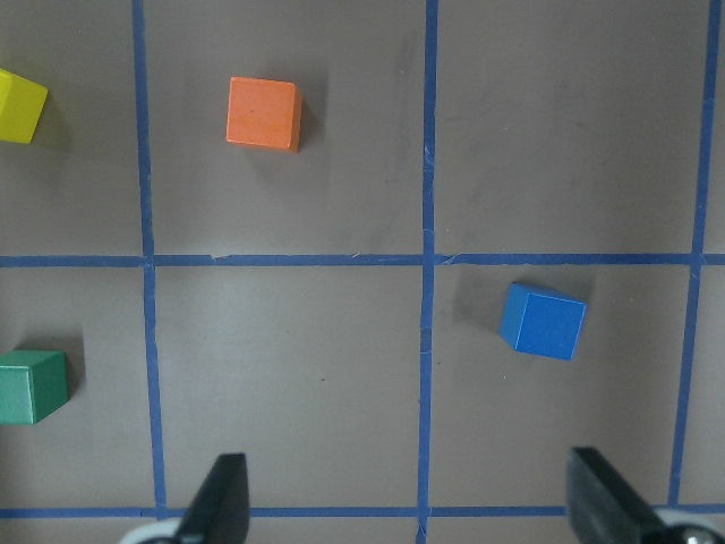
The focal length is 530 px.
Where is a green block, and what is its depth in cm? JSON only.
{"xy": [34, 380], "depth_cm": 43.0}
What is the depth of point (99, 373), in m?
0.476
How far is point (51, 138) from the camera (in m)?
0.447
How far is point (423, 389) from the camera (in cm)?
47.9
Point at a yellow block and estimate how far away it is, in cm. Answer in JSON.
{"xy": [20, 95], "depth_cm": 41.1}
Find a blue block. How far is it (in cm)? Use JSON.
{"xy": [542, 322], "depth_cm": 42.2}
